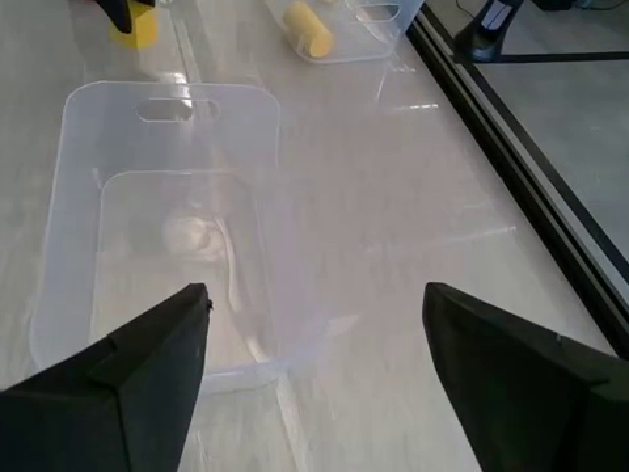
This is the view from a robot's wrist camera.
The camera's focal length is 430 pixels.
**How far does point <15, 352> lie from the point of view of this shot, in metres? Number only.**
0.240

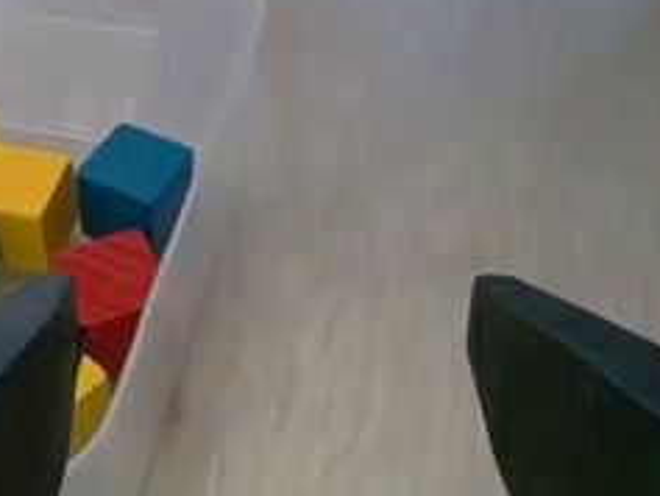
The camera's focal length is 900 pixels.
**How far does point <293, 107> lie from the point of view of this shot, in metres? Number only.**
0.372

